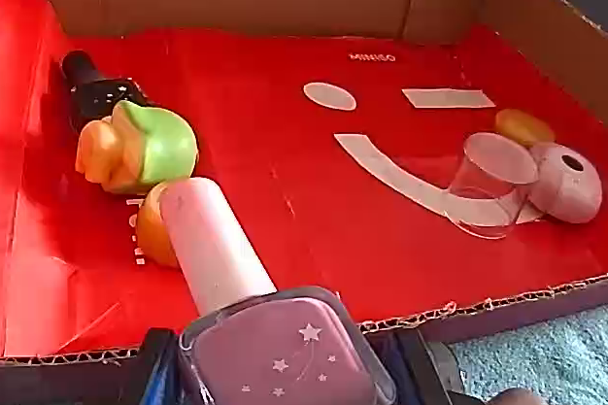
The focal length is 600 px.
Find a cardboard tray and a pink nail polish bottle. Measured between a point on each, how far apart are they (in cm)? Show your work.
Cardboard tray: at (557, 296), depth ~ 18.8 cm
Pink nail polish bottle: at (285, 381), depth ~ 10.1 cm
Gap across the image ~ 9.4 cm
Depth gap = 18.8 - 10.1 = 8.7 cm
Straight-line distance = sqrt(gap across the image**2 + depth gap**2) = sqrt(9.4**2 + 8.7**2) = 12.8 cm
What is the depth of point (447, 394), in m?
0.093
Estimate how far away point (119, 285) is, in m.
0.205
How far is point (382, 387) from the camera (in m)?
0.101
